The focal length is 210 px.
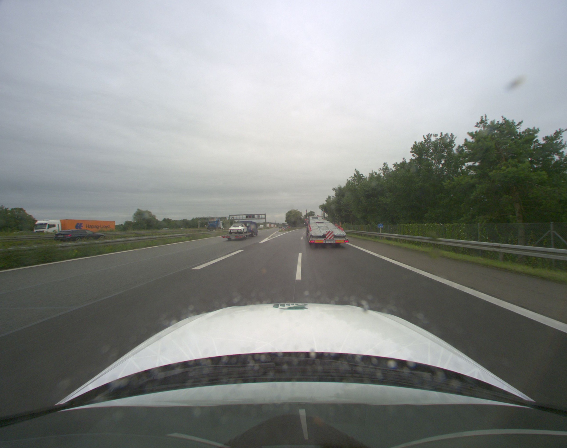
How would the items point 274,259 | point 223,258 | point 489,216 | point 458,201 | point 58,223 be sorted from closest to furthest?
1. point 274,259
2. point 223,258
3. point 489,216
4. point 458,201
5. point 58,223

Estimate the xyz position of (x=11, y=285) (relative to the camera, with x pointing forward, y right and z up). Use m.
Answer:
(5.78, -7.52, -1.67)

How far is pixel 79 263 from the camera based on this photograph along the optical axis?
9.32 metres

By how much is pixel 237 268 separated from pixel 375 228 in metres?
22.3

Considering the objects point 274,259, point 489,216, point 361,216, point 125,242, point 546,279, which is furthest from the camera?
point 361,216

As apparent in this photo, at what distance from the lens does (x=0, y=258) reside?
7.97 metres

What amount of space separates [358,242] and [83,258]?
60.4 feet

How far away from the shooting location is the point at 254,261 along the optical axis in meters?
9.27

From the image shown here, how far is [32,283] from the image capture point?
5921mm

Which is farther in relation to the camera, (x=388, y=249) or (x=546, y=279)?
(x=388, y=249)

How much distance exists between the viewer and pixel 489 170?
44.2ft

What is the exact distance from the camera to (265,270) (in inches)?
284

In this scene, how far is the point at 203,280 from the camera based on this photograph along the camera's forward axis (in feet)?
20.3

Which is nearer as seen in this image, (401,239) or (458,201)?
(401,239)

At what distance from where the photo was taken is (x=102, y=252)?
1203 centimetres

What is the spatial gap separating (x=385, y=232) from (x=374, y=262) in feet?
49.6

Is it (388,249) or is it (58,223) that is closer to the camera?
(388,249)

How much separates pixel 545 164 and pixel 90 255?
2850 centimetres

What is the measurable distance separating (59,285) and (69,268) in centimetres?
328

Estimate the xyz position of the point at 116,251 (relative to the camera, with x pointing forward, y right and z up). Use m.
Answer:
(13.30, -10.71, -1.76)

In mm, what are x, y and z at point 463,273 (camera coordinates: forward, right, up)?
(6432, 5328, -1535)

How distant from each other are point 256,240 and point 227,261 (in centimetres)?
1337

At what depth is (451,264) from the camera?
316 inches
